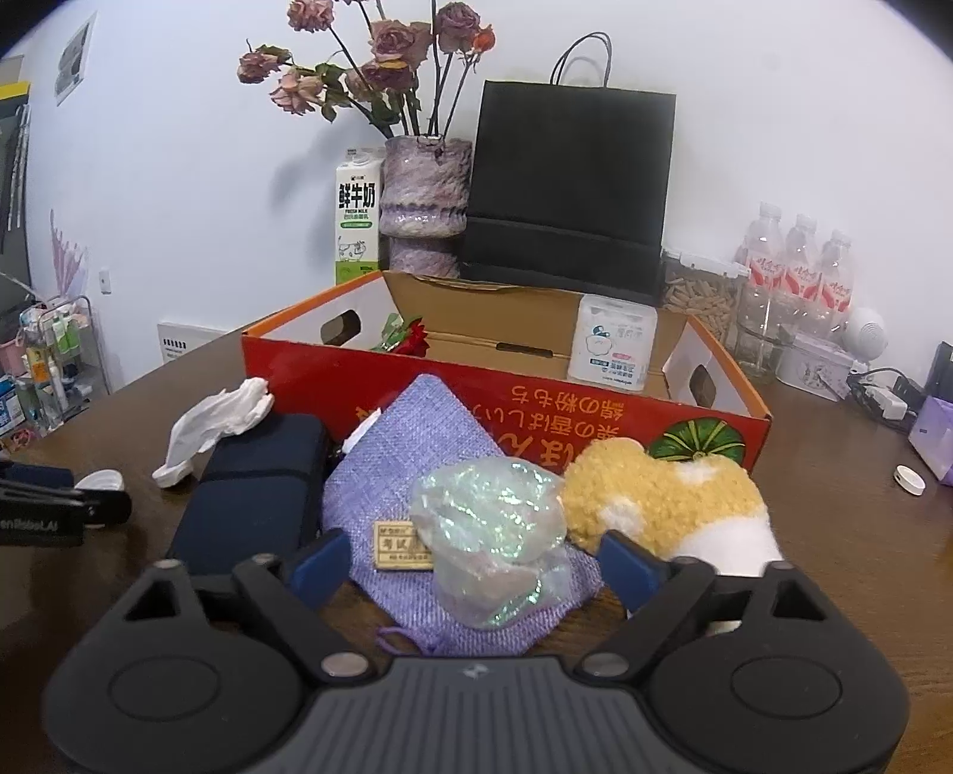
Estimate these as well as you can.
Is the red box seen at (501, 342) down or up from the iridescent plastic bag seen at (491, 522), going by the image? up
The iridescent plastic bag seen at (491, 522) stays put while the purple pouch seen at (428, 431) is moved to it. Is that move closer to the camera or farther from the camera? closer
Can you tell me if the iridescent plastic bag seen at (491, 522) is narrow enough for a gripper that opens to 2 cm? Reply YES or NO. NO
